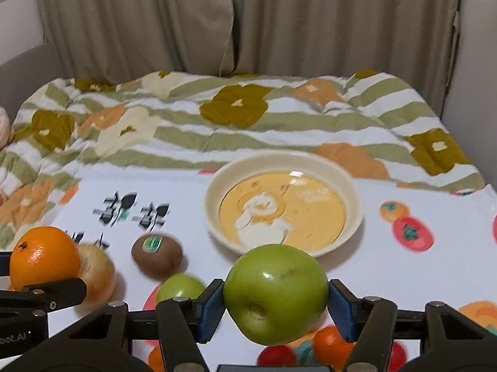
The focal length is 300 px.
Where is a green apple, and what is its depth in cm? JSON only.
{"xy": [276, 296], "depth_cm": 11.9}
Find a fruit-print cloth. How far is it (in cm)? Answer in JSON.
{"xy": [448, 265], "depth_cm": 32.3}
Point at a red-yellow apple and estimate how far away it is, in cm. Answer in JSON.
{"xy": [100, 275], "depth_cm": 26.1}
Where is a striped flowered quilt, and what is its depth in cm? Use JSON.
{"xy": [230, 131], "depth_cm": 89.8}
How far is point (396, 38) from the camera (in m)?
1.113
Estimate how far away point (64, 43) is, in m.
1.141
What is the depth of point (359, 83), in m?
1.095
